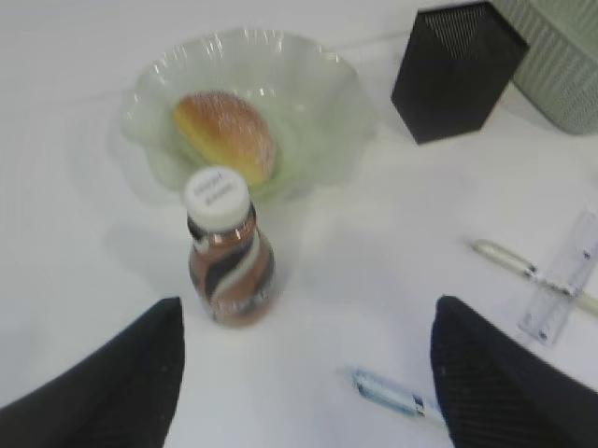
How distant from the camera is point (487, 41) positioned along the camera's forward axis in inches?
16.60

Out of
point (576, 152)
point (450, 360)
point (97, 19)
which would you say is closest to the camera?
point (450, 360)

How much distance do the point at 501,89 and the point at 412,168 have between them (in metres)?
0.10

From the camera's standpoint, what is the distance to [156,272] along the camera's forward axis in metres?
0.38

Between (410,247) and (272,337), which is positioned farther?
(410,247)

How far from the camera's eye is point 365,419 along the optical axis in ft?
1.07

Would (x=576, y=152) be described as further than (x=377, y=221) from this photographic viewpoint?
Yes

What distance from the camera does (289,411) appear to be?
0.33 meters

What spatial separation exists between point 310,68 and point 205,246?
0.873 ft

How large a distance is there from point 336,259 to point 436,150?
0.16 metres

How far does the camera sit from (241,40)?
0.45 metres

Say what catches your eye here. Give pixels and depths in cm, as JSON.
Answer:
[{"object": "coffee", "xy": [229, 246], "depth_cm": 25.0}]

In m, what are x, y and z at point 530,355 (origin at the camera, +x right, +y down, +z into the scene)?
(0.044, 0.028, 0.089)

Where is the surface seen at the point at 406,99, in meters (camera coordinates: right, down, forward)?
(0.107, -0.110, 0.459)

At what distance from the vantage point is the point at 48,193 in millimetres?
411

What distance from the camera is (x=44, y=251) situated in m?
0.38

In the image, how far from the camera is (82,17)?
1.765 feet

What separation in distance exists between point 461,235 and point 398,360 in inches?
5.03
